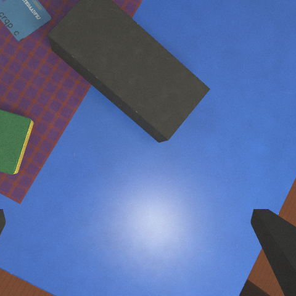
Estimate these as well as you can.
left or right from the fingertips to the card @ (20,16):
left
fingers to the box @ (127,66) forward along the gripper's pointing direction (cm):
27
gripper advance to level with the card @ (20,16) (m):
0.34
